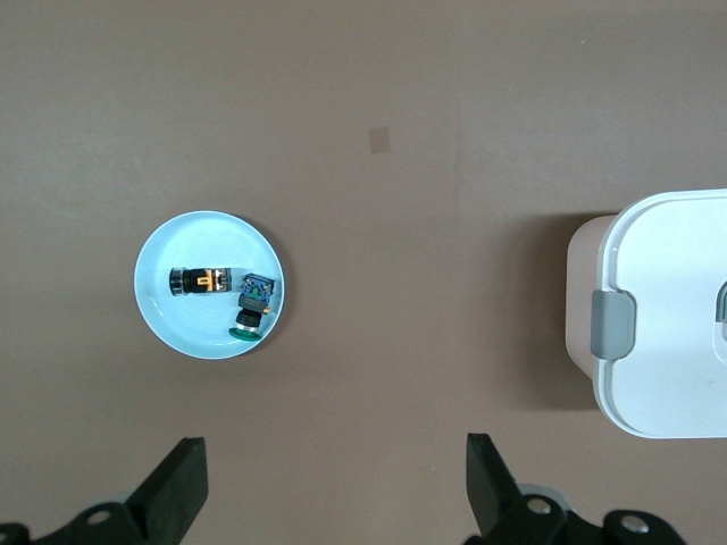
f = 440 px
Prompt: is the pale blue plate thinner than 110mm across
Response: no

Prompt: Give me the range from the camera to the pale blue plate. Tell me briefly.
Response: Roughly 561mm.

